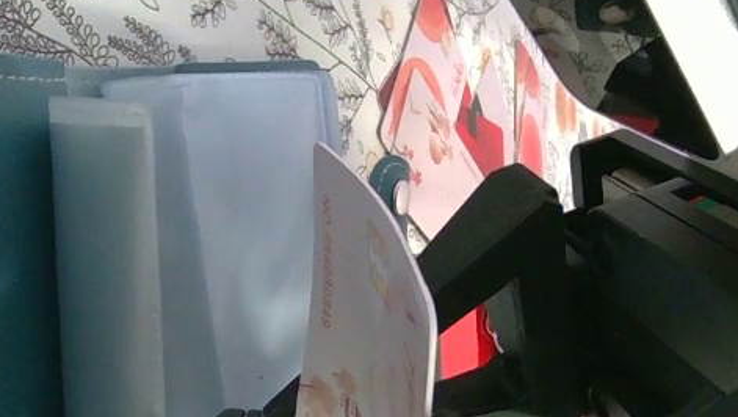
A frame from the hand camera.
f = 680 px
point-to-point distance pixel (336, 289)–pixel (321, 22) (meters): 0.111
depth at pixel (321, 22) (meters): 0.204
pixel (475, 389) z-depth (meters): 0.165
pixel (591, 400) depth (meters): 0.167
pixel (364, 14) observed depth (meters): 0.228
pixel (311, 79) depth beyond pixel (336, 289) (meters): 0.059
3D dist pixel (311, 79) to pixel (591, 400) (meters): 0.106
